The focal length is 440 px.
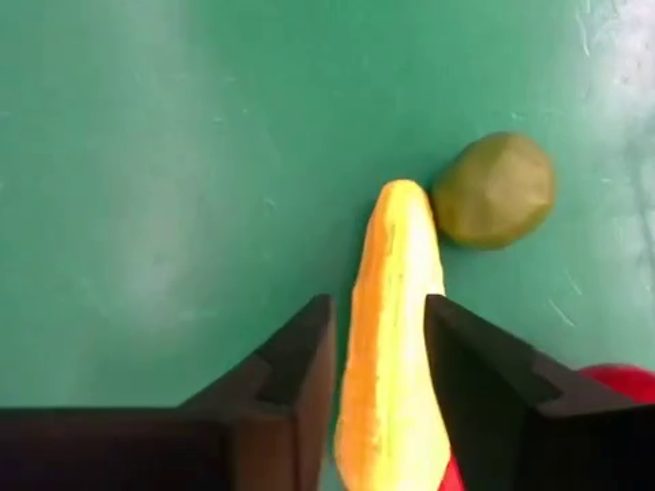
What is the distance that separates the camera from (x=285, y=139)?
193 millimetres

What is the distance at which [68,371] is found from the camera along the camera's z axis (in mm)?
166

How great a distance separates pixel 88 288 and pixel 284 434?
0.15 meters

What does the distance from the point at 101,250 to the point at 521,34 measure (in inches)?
8.79

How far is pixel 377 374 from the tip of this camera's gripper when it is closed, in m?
0.05

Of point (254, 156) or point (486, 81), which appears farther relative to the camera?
point (486, 81)

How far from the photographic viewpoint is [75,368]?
0.17m

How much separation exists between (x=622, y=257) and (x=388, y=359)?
148mm

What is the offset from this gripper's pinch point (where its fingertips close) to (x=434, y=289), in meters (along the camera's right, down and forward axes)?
(0.025, -0.001, 0.056)

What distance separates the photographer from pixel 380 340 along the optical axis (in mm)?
155

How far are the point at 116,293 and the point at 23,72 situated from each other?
94 millimetres

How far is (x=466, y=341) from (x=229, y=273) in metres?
0.12

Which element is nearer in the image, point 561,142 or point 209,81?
point 209,81

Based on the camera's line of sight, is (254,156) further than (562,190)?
No

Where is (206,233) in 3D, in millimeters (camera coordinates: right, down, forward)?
(-49, -5, 181)

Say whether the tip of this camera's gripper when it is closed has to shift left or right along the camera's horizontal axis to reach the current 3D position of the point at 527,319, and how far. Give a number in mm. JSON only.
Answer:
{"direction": "right", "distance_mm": 78}

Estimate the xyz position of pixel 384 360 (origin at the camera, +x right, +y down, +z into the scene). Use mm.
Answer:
(20, 40, 153)

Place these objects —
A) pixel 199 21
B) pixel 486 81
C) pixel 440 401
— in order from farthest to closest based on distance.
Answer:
pixel 486 81
pixel 199 21
pixel 440 401

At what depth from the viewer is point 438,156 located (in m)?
0.20

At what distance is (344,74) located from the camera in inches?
7.94

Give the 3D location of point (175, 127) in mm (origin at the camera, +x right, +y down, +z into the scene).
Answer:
(-62, -49, 185)

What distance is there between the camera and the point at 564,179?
0.711 ft

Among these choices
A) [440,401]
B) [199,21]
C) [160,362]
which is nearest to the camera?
[440,401]

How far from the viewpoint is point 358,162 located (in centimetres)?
19.7

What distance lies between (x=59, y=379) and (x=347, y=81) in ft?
0.55

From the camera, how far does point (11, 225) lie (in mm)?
169

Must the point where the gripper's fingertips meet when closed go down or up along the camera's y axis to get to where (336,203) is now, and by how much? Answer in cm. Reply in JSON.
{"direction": "up", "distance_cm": 3.6}
